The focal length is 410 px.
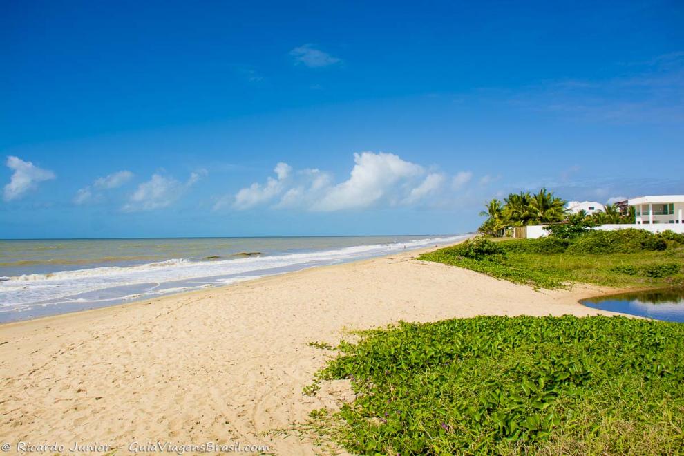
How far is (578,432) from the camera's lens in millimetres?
3795

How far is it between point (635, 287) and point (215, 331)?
733 inches

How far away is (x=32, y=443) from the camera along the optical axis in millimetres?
4930

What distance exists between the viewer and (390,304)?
42.4 ft

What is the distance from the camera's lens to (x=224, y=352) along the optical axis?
8242mm

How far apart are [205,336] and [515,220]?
41.8 m

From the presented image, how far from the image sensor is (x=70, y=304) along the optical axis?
51.7 ft

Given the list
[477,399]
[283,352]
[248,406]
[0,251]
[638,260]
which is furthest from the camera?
[0,251]

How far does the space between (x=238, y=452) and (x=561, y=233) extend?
108ft

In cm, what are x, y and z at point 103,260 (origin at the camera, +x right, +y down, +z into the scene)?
(-2305, 317, 3953)

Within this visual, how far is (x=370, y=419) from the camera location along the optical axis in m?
5.11

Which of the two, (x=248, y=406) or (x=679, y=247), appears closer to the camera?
(x=248, y=406)

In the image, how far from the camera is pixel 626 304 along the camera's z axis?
15328 mm

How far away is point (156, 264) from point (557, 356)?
34.1 m

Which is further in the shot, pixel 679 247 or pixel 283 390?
pixel 679 247

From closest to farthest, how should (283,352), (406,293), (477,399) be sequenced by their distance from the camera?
(477,399), (283,352), (406,293)

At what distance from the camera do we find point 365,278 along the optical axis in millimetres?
17938

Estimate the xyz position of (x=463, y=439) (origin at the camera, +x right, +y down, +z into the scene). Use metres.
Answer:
(1.17, 2.05, 3.96)

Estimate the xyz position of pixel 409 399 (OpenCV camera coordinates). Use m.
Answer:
(0.83, 2.12, 5.04)

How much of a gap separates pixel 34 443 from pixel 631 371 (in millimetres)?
7298

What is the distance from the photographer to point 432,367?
6008mm

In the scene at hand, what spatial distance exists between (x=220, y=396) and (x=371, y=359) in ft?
7.95

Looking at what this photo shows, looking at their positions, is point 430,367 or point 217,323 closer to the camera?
point 430,367
